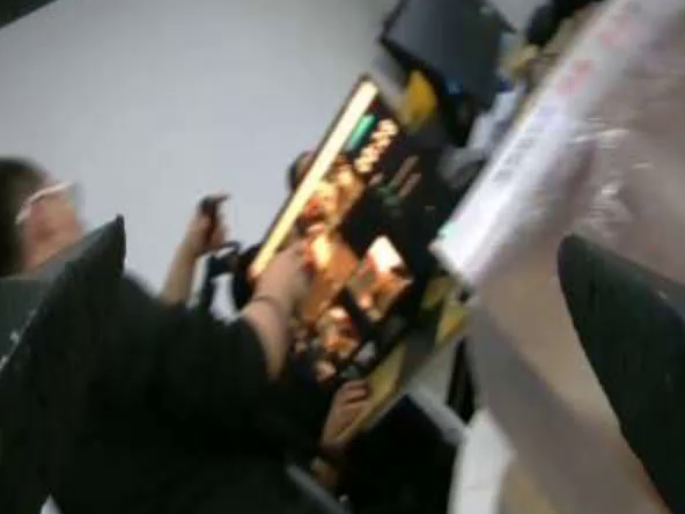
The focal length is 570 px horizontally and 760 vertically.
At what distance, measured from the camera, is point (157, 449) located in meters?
0.844

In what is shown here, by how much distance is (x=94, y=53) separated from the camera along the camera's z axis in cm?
346.1

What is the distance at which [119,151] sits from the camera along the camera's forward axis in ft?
10.410

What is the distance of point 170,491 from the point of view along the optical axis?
82.5 centimetres

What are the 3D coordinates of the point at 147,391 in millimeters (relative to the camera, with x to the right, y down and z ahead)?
(-293, 151, 823)

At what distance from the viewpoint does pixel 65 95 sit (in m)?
3.263

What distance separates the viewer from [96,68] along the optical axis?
11.181ft

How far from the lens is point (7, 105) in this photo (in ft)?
10.456

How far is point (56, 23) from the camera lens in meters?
3.439

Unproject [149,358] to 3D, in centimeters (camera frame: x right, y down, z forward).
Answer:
(-29.0, 11.4, 82.3)

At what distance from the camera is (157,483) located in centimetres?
82.5
